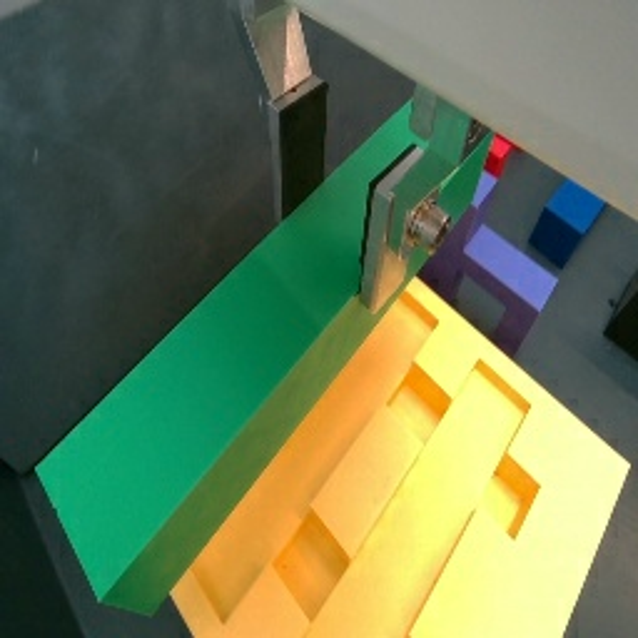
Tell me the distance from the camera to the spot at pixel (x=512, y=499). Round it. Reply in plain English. 10 inches, roughly.
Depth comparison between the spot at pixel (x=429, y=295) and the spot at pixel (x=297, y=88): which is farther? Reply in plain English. The spot at pixel (x=429, y=295) is the more distant one.
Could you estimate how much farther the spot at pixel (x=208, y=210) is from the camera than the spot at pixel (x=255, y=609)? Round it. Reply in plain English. 6 inches farther.
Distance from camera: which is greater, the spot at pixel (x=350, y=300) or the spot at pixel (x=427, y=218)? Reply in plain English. The spot at pixel (x=350, y=300) is further.
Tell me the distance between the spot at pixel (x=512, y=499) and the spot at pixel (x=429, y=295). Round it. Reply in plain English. Straight line: 5 inches.
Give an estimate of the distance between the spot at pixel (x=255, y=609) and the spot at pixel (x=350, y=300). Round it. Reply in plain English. Around 6 inches.
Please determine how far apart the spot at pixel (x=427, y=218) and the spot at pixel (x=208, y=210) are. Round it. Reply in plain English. Estimated: 11 inches.
